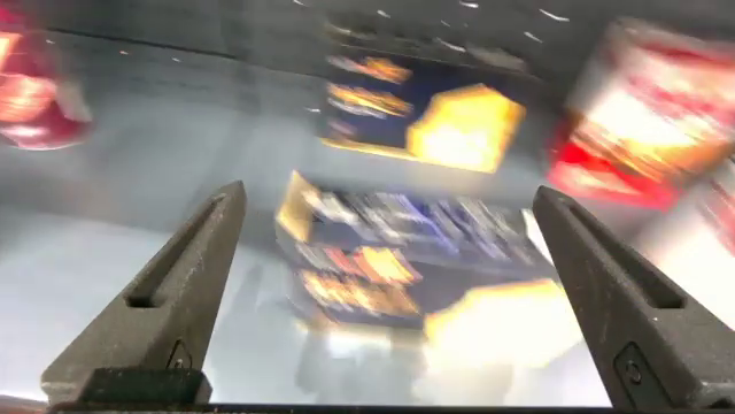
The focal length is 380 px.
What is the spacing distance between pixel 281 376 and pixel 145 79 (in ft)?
1.07

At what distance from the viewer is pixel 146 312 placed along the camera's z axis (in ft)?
0.24

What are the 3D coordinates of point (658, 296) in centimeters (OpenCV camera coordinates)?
(6.4, 1.9, 8.1)

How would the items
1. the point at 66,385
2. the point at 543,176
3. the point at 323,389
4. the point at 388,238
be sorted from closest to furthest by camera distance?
the point at 66,385 < the point at 388,238 < the point at 323,389 < the point at 543,176

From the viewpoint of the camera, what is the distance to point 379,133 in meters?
0.35

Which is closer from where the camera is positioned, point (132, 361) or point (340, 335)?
point (132, 361)

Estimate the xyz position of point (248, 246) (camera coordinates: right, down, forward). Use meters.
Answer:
(-0.090, 0.030, 0.292)

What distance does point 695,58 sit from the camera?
265mm

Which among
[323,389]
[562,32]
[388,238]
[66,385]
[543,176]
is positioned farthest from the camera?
[543,176]

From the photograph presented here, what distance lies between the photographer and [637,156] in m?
0.33

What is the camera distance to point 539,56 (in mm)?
313

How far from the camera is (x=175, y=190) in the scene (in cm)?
32.1

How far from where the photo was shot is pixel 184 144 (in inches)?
13.98

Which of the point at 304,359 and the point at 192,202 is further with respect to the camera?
the point at 192,202

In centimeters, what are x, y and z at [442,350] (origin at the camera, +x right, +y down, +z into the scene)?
(5.3, 9.6, 25.3)

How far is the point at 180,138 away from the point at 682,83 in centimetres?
42.0

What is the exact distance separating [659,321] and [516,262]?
10.6cm

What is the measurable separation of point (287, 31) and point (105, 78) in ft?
0.69

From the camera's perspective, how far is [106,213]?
0.30 m

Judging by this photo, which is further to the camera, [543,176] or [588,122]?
[543,176]

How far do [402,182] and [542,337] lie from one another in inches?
6.66

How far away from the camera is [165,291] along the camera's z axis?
0.258 ft

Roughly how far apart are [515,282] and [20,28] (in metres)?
0.38
